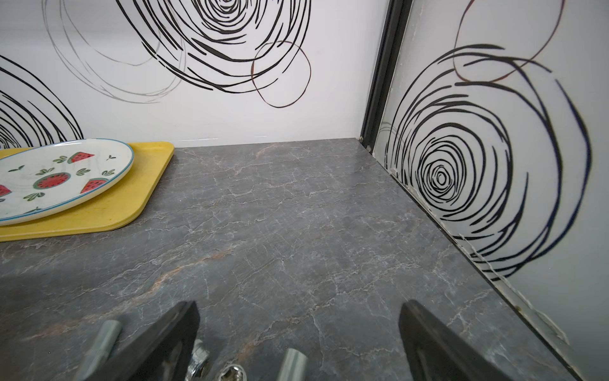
Question: Is the yellow tray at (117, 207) positioned to the left or right of the gripper in this frame? Format: JSON
Answer: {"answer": "left"}

Question: How far ahead of the fingertips, in the direction they point, is the yellow tray (metres)? Format: JSON
Answer: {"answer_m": 0.186}

